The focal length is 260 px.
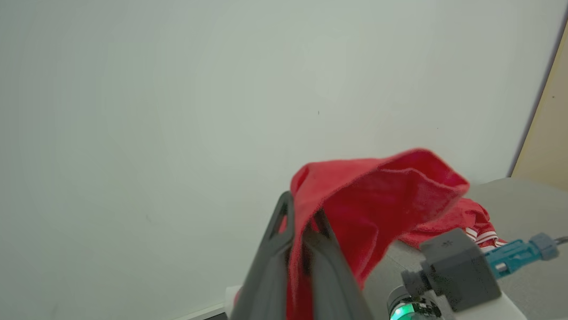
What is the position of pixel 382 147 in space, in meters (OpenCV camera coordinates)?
(0.321, -0.040, 0.838)

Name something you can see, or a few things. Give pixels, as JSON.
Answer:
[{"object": "red fabric", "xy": [376, 193]}]

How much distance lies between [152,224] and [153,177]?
0.346 feet

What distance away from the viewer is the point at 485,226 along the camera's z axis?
19.94 inches

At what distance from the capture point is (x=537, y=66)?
3.548 ft

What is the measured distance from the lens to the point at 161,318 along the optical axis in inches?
24.62

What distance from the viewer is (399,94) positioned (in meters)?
0.795

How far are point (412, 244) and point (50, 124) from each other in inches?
27.66

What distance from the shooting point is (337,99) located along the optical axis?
0.689 meters

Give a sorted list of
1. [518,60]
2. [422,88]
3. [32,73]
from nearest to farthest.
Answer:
[32,73], [422,88], [518,60]

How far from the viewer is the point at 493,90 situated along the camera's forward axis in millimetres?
1075

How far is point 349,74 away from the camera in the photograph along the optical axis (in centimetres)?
68.0

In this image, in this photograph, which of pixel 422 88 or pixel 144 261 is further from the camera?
pixel 422 88

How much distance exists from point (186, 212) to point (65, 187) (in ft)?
0.722

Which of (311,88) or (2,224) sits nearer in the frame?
(2,224)

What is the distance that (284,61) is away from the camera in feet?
1.913

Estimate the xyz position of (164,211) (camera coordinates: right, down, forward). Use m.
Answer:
(-0.253, 0.110, 0.551)

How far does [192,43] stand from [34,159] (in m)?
0.326
